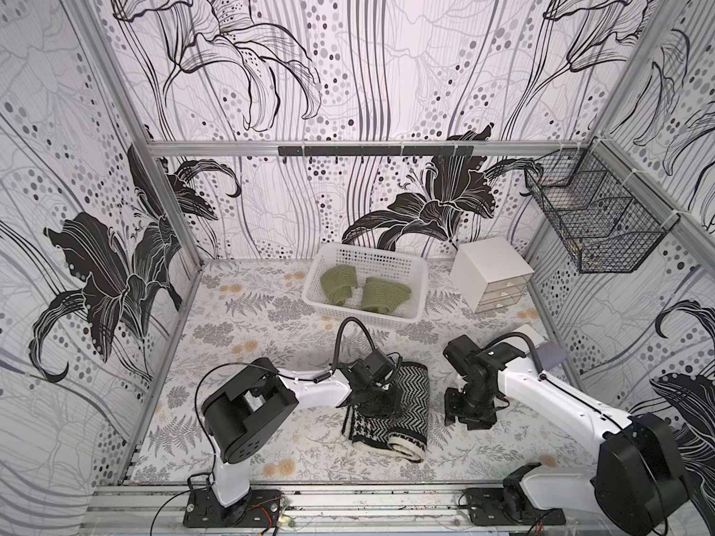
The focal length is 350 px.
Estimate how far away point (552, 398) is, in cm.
50.7
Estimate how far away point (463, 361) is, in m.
0.70
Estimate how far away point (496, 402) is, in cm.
90.8
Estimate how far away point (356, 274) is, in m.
1.14
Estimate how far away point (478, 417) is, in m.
0.72
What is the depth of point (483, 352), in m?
0.63
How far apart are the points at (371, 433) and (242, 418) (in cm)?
41.7
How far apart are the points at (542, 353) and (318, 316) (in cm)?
64.8
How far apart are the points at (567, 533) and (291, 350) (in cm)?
75.5
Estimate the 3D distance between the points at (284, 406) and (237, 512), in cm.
33.3
